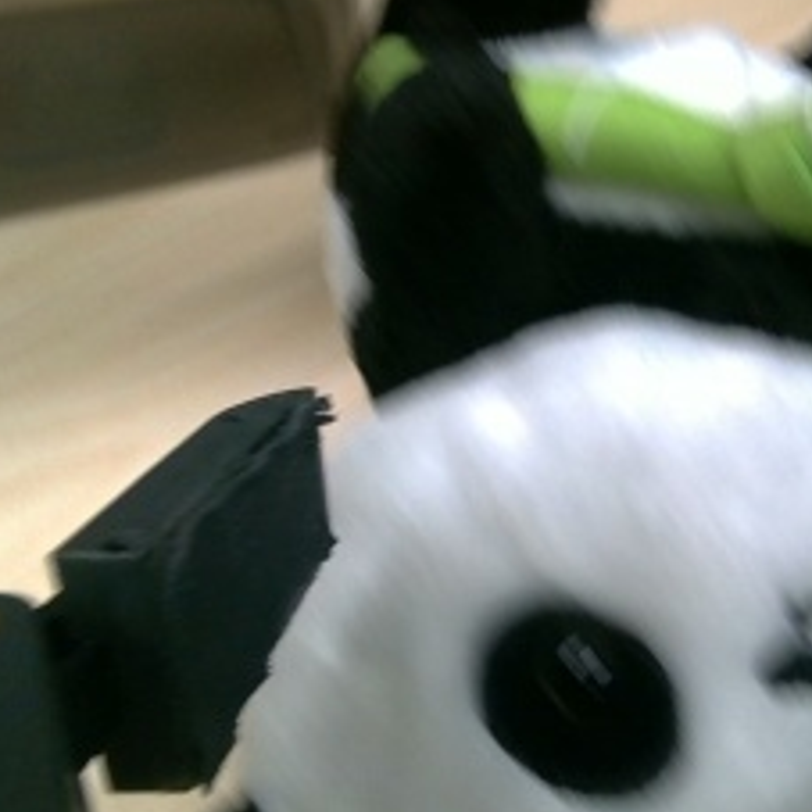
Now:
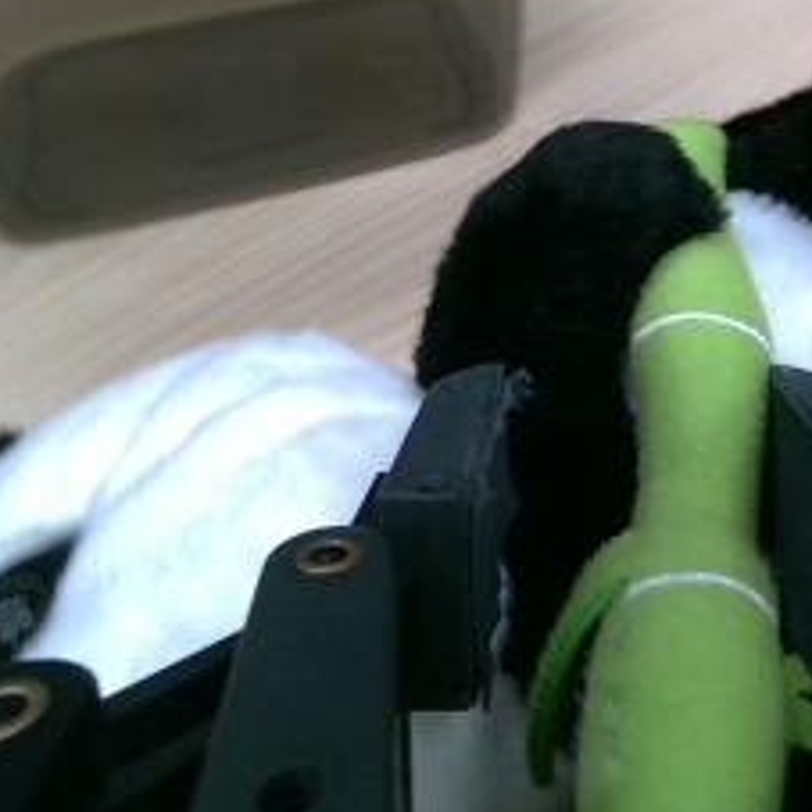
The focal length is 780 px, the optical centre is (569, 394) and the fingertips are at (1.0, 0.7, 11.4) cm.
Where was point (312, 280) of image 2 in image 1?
[133, 291]
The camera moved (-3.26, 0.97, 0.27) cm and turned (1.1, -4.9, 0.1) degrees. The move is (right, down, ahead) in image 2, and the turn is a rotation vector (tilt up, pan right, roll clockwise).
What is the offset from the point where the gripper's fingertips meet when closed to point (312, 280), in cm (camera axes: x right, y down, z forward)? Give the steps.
Match in image 1: (133, 291)
Lens distortion: small
With the camera's turn undone = (133, 291) rotated by (-1.1, 4.9, -0.1) degrees = (217, 311)
Shift in x = 217 - 312 = -95 px
Pixels from centre = 217 - 569 = -352 px
Depth = (focal length * move right - pixels from centre * move ahead) / shift = (780 * (-3.26) - (-352) * 0.27) / (-95) = (-2542.8 - (-95.04)) / (-95) = -2447.76 / (-95) = 25.8 cm
Right of the camera = (x - centre x) * depth / focal length = (312 - 569) * 25.8 / 780 = -8.5 cm
Down from the camera = (y - centre y) * depth / focal length = (280 - 394) * 25.8 / 780 = -3.8 cm
Offset = (right, down, depth) - fingertips = (-8.5, -3.8, 25.8) - (1.0, 0.7, 11.4) = (-9.5, -4.5, 14.4) cm
If I closed now, would that point be between the fingertips? no
